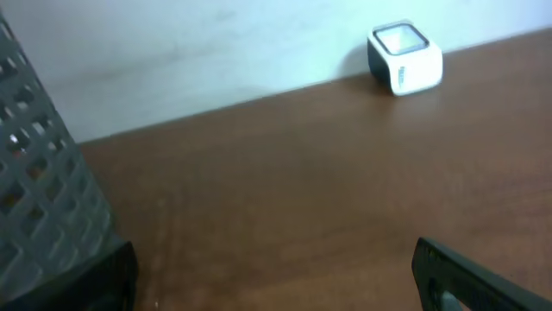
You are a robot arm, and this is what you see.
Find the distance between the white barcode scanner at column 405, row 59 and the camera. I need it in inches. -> Depth: 17.6 inches.
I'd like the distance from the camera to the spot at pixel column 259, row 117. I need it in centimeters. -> That's 52.9 centimeters.
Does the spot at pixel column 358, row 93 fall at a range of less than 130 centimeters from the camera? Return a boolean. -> True
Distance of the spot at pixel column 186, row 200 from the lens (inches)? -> The spot at pixel column 186, row 200 sits about 14.7 inches away.
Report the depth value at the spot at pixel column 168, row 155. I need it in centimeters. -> Around 48.9 centimeters.
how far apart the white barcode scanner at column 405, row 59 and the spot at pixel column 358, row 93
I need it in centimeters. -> It's about 10.0 centimeters.
